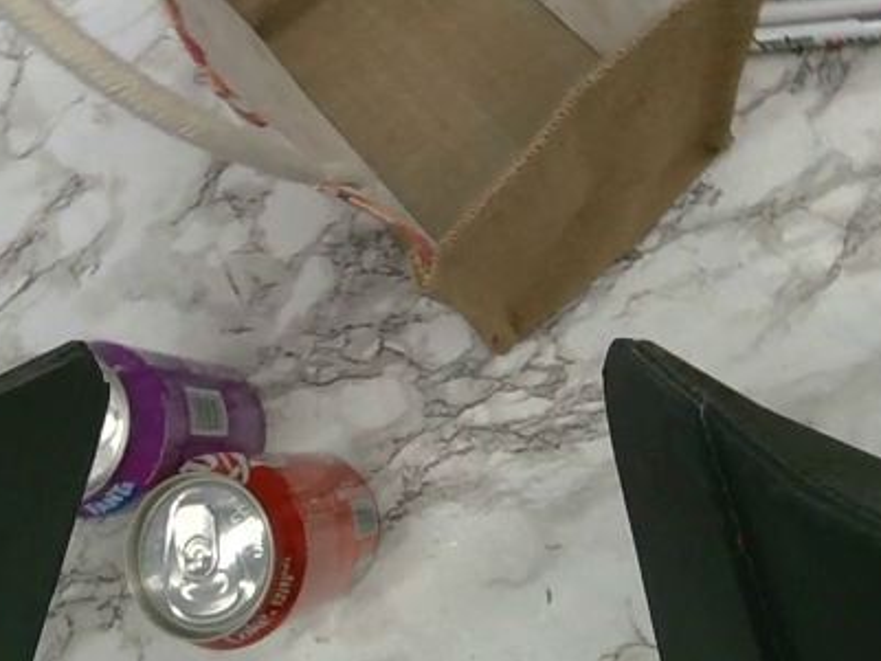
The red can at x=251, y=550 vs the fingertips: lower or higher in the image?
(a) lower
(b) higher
a

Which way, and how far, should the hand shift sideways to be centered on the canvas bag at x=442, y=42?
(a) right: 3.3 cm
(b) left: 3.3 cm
a

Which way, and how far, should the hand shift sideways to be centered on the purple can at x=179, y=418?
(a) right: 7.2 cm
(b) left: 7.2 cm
b

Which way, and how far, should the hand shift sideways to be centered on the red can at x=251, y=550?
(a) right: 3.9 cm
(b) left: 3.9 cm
b

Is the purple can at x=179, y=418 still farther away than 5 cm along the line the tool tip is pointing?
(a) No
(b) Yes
b

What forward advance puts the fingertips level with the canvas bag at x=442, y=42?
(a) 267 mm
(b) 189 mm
a

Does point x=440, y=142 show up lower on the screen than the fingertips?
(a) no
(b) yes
a

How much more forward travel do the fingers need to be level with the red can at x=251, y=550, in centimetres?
2.4 cm.

